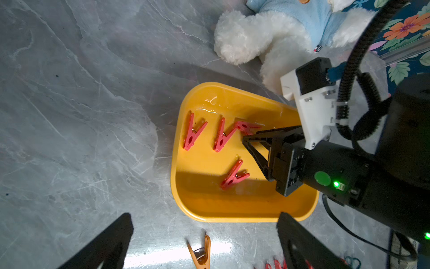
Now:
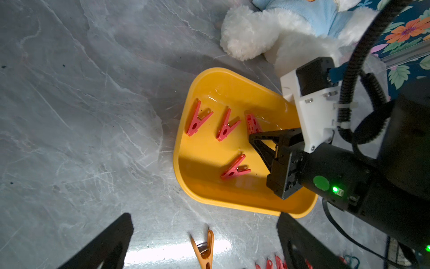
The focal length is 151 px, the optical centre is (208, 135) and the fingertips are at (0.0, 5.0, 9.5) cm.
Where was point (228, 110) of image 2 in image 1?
[222, 119]
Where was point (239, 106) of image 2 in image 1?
[234, 114]
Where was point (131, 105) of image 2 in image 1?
[125, 113]
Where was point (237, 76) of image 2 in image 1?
[229, 88]
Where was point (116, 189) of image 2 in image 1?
[111, 197]
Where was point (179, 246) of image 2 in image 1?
[176, 252]
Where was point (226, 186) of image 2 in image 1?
[226, 195]
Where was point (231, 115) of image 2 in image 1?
[225, 124]
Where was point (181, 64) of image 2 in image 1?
[175, 70]
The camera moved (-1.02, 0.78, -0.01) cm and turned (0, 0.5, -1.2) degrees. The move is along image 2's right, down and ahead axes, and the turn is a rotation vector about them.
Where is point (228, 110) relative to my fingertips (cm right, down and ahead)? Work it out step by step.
Match in image 1: (222, 119)
Lens distortion: small
With the camera's turn undone = (222, 119) rotated by (0, -0.5, 1.2) degrees = (221, 119)
Disparity in y = 119 - 110 = 9 px, too small to triangulate
Estimated depth ≈ 26.1 cm
Right of the camera ≈ 3.5 cm
Down from the camera ≈ -4.0 cm
From the fingertips = (right, down, depth) - fingertips = (3.5, -4.0, 26.1) - (0.0, 5.0, 9.5) = (3.5, -9.0, 16.6) cm
Would closing now pinch that exact spot? no
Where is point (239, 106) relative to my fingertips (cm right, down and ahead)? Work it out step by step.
Match in image 1: (234, 114)
Lens distortion: small
With the camera's turn undone = (234, 114) rotated by (0, -0.5, 1.2) degrees = (233, 115)
Disparity in y = 115 - 106 = 9 px, too small to triangulate
Estimated depth ≈ 26.5 cm
Right of the camera ≈ 5.5 cm
Down from the camera ≈ -4.7 cm
From the fingertips = (right, down, depth) - fingertips = (5.5, -4.7, 26.5) - (0.0, 5.0, 9.5) = (5.5, -9.7, 17.0) cm
Would closing now pinch that exact spot? no
